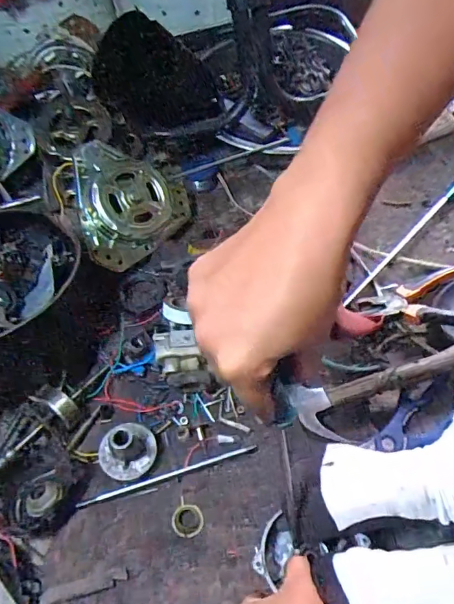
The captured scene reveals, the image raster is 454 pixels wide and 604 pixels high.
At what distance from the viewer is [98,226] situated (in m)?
0.608

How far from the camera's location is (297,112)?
70.0 cm

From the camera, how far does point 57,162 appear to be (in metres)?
0.684

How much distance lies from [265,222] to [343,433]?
0.338 metres

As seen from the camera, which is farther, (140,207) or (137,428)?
(140,207)

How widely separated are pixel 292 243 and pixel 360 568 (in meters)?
0.277

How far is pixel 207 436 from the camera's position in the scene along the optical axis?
51.5cm

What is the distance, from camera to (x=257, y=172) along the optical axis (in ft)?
2.491

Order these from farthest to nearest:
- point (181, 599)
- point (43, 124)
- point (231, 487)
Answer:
point (43, 124) > point (231, 487) > point (181, 599)

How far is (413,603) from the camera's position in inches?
13.38

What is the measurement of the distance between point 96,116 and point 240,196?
0.781 feet

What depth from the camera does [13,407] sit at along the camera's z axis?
52.7cm

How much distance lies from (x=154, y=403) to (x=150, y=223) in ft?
0.760

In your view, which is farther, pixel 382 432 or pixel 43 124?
pixel 43 124

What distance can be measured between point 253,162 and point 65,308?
1.222ft

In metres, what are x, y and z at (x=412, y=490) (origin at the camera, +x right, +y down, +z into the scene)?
(0.152, 0.155, 0.392)

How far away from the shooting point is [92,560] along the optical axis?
17.85 inches

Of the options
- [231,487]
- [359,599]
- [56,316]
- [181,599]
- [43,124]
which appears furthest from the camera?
[43,124]

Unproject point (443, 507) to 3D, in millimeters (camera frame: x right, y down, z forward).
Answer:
(177, 168, 389)

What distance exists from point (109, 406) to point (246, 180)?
407 millimetres

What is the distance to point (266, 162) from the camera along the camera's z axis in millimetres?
757

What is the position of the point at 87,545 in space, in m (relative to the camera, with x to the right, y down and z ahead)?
(-0.134, 0.234, 0.462)

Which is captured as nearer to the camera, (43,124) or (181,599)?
(181,599)
